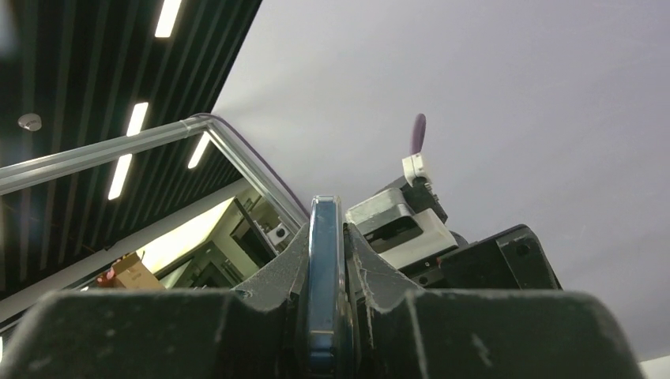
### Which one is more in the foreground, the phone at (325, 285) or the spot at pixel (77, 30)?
It's the phone at (325, 285).

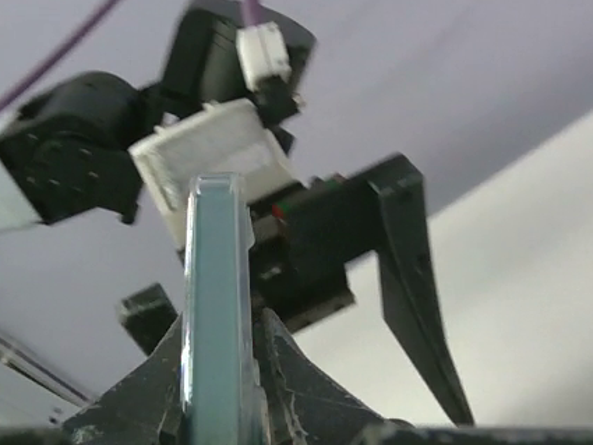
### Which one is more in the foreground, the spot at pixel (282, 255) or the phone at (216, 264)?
It's the phone at (216, 264).

